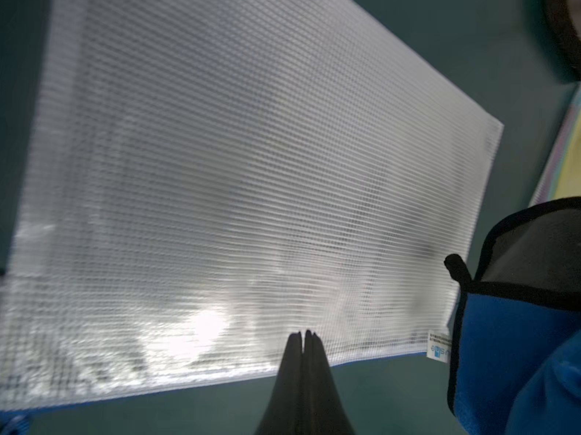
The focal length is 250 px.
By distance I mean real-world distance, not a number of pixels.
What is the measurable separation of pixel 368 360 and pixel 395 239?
104 mm

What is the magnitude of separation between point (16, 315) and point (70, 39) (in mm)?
111

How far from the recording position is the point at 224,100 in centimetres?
13.0

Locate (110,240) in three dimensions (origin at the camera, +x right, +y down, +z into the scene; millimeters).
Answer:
(-84, 10, 123)

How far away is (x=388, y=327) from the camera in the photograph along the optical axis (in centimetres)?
21.7

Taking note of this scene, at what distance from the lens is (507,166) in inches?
10.16

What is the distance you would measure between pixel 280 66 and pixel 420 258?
18.7 centimetres

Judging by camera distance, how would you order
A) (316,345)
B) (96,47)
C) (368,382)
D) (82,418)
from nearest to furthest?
(316,345), (96,47), (82,418), (368,382)

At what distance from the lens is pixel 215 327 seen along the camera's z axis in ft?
0.502

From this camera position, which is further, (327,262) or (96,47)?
(327,262)

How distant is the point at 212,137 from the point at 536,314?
20.2 cm

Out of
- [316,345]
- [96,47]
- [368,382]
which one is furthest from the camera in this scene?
[368,382]

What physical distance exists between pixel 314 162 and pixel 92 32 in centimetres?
11.6

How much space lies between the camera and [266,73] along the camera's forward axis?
0.136 m

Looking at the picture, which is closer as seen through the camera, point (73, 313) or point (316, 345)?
point (316, 345)

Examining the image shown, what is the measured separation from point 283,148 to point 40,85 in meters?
0.104

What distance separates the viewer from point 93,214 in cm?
11.8

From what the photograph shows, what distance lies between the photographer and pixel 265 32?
132 mm

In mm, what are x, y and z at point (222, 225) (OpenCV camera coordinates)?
(-38, 4, 142)

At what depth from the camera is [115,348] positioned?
133 millimetres

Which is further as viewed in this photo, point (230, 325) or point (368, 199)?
point (368, 199)

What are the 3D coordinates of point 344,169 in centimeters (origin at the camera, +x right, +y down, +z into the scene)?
(3.8, -3.1, 16.6)

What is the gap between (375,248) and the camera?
191 millimetres
